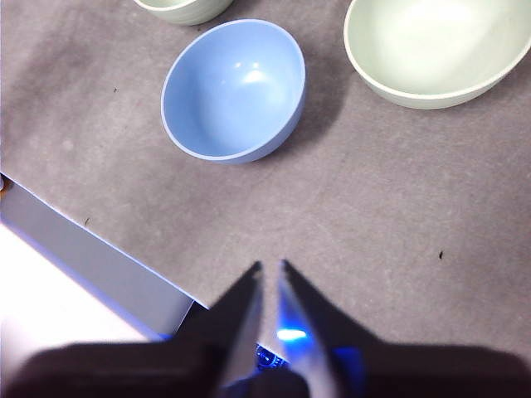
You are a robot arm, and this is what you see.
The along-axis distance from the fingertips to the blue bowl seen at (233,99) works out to 11.2 inches.
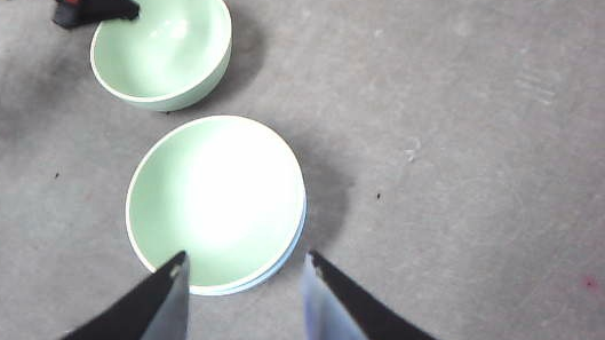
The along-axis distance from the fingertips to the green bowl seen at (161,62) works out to 16.2 inches.
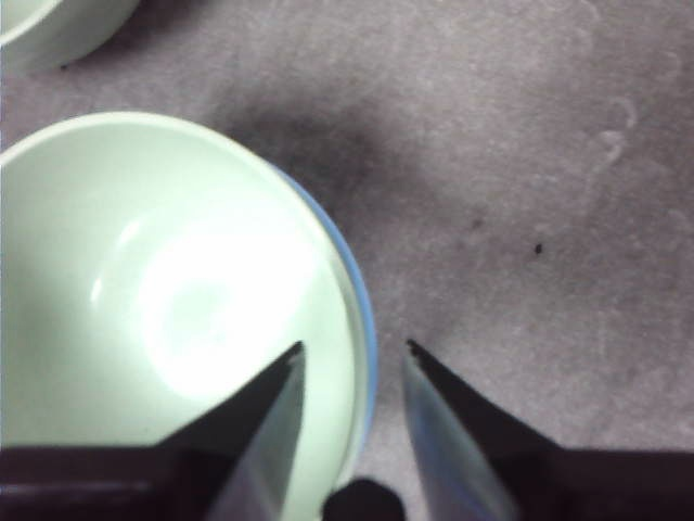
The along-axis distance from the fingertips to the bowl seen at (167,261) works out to 2.7 inches.
